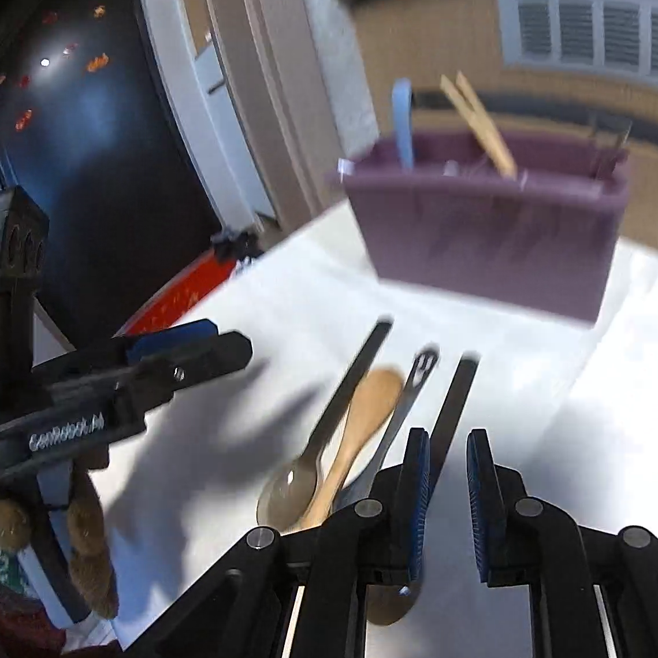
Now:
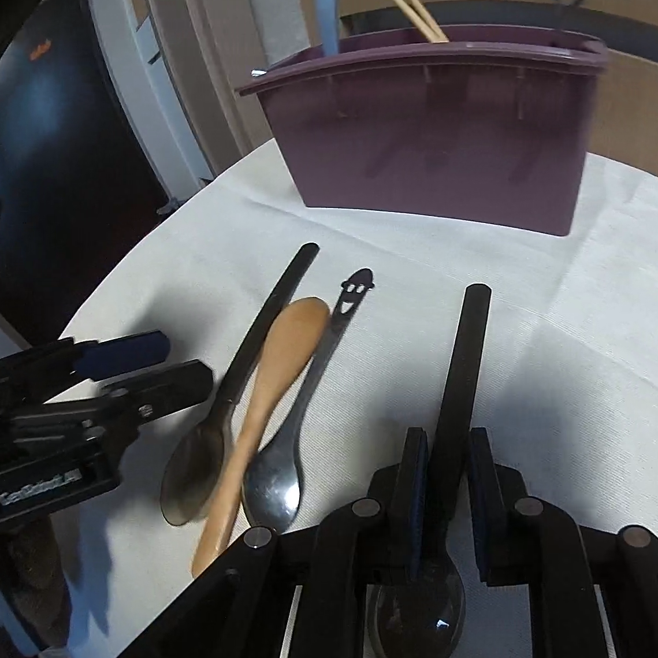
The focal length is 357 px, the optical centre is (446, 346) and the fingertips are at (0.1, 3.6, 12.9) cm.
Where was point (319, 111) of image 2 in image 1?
[396, 209]
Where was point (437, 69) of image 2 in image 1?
[497, 197]
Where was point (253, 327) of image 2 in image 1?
[342, 384]
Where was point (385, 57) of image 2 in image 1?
[457, 186]
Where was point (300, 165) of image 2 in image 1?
[377, 247]
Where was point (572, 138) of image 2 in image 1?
[601, 254]
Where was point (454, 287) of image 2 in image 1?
[503, 366]
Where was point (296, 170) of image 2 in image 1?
[373, 250]
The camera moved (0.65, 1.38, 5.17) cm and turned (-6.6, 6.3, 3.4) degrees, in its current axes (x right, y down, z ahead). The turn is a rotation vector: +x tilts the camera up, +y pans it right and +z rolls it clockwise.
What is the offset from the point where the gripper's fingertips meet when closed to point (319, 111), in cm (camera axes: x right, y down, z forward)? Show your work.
Match in image 1: (396, 209)
Lens distortion: too large to triangulate
Depth ~ 15.0 cm
Right of the camera ~ -6.8 cm
Down from the camera ~ -12.5 cm
From the fingertips = (right, down, depth) - fingertips = (-6.8, -12.5, 15.0) - (0.1, 3.6, 12.9) = (-6.9, -16.1, 2.1) cm
Would the fingertips close on that exact spot? no
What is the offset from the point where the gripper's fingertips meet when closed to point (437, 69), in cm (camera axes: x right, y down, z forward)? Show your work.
Match in image 1: (497, 197)
Lens distortion: too large to triangulate
Depth ~ 11.7 cm
Right of the camera ~ -0.4 cm
Down from the camera ~ -11.7 cm
From the fingertips = (right, down, depth) - fingertips = (-0.4, -11.7, 11.7) - (0.1, 3.6, 12.9) = (-0.5, -15.3, -1.2) cm
Would the fingertips close on that exact spot? no
